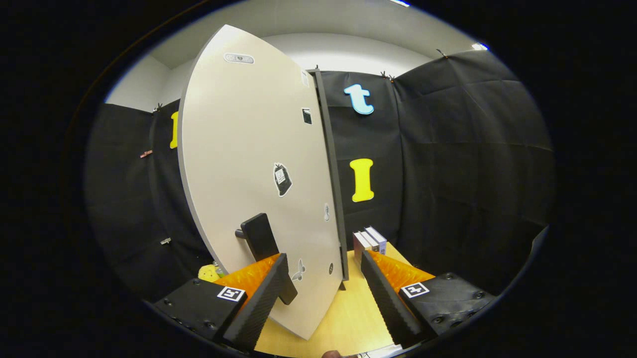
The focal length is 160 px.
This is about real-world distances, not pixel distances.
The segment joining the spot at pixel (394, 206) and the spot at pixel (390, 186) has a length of 20cm.
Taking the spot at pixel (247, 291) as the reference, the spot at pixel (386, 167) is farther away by 111cm.
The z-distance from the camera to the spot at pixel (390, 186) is 121cm.
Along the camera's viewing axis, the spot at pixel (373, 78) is 104cm out.
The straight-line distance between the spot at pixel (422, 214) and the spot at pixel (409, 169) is 42cm.
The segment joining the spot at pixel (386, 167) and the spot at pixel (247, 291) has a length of 125cm.
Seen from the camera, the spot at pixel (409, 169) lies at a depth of 115cm.
